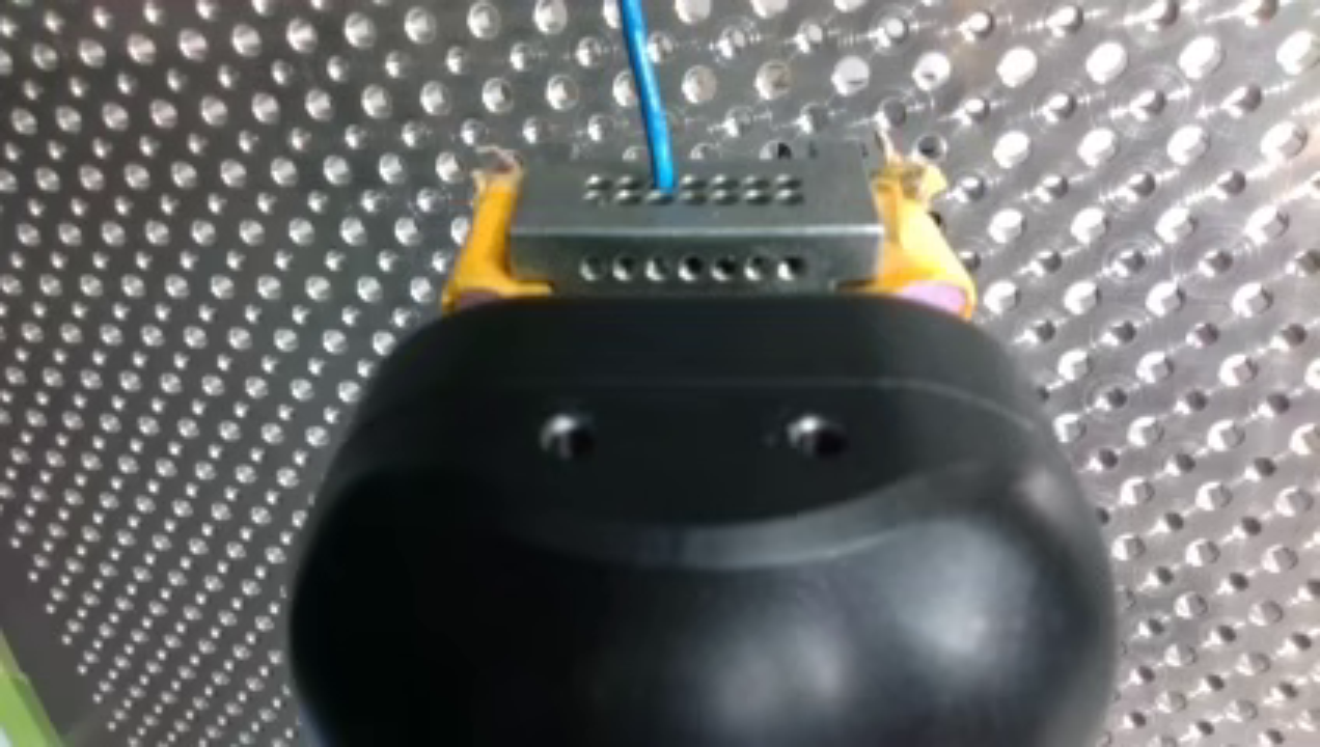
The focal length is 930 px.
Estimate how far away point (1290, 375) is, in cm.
24.6
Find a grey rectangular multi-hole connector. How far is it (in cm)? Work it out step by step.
Pixel: (764, 225)
Endpoints: (513, 237), (880, 216)
Span in the image = √((880 − 513)² + (237 − 216)²) = 368 px
Real span ≈ 4.8 cm
Depth = focal length × real span / span in the image = 930 × 4.8 / 368 = 12.1 cm
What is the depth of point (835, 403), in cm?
7.3
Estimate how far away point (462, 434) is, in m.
0.07
